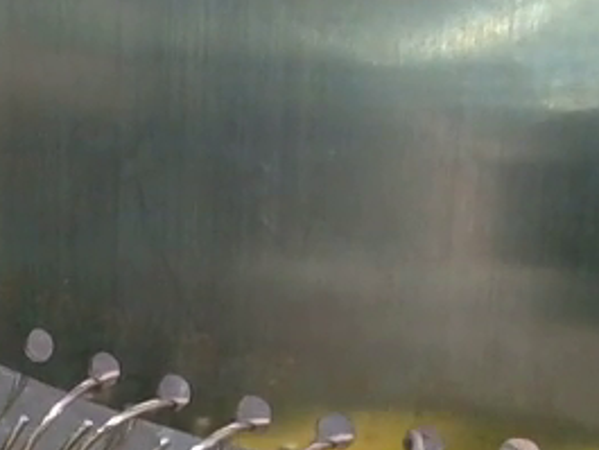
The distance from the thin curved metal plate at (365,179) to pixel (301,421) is 1 inch.
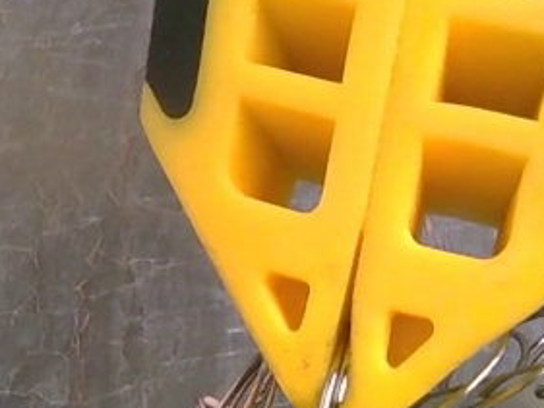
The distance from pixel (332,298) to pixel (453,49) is 1 inch.
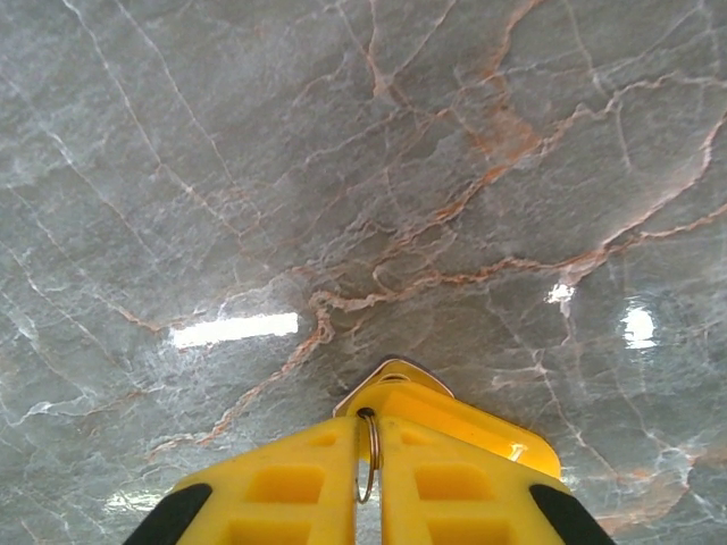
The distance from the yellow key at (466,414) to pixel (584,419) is 1 inch.
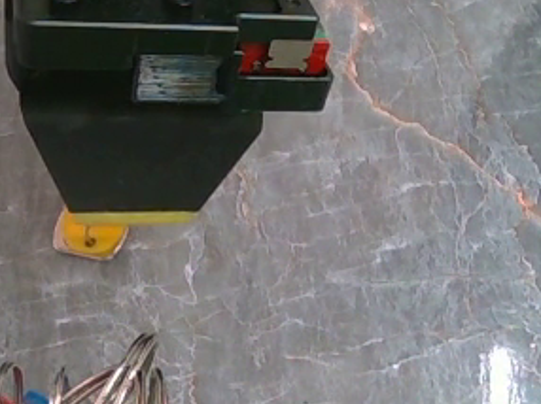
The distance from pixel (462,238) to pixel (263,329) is 3 inches.
